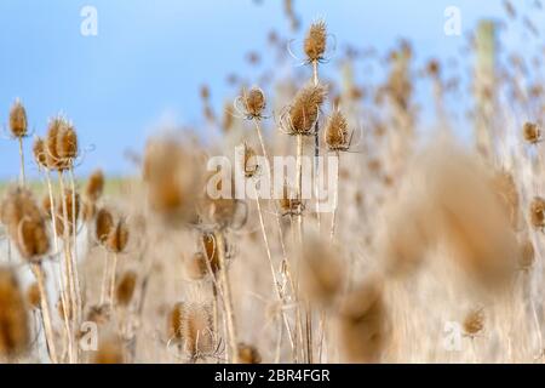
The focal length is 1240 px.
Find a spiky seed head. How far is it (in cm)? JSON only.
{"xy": [305, 109], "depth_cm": 150.6}
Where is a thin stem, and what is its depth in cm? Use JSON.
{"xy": [227, 298], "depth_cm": 129.3}
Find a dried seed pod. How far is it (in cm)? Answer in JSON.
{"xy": [365, 323], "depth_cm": 111.0}
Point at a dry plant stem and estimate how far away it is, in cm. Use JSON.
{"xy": [68, 270], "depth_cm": 153.0}
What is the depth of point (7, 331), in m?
1.294
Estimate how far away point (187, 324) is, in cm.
144.9
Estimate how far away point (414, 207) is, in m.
1.082
